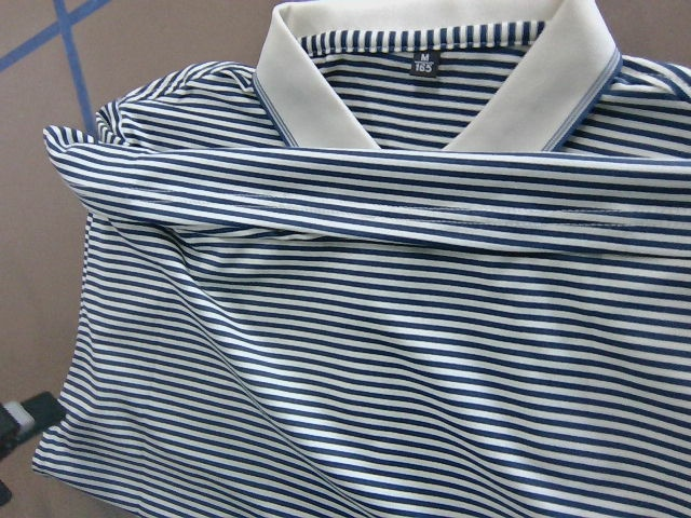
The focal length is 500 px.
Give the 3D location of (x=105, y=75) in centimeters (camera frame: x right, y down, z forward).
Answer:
(-17.0, -12.8, 35.0)

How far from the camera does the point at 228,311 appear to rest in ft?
1.045

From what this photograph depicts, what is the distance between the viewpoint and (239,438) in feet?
1.066

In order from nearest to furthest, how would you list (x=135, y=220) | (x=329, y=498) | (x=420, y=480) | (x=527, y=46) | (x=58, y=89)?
(x=527, y=46) → (x=420, y=480) → (x=329, y=498) → (x=135, y=220) → (x=58, y=89)

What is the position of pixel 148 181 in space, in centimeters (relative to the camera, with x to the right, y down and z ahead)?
(-12.6, -4.8, 31.8)

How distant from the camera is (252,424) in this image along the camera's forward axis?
0.320 m

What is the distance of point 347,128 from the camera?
27.6cm

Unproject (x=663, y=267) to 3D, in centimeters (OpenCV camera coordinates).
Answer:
(14.7, 0.5, 23.2)

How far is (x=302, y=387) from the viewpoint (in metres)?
0.299

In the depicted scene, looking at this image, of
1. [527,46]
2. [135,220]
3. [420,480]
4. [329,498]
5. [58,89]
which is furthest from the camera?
[58,89]

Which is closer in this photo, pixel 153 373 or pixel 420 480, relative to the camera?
pixel 420 480

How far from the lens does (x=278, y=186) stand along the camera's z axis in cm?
28.9

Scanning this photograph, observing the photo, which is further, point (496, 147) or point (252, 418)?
point (252, 418)

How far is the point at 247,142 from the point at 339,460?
198 millimetres

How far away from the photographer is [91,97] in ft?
1.170

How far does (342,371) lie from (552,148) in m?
0.165

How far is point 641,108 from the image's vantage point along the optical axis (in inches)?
9.13

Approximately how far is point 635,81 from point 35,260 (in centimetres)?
40.6

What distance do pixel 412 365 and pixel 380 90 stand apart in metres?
0.153

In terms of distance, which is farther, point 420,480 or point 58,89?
point 58,89

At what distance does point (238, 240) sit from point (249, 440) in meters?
0.130

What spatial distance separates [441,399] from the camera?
10.57 inches

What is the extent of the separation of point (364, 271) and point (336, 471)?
0.116 meters
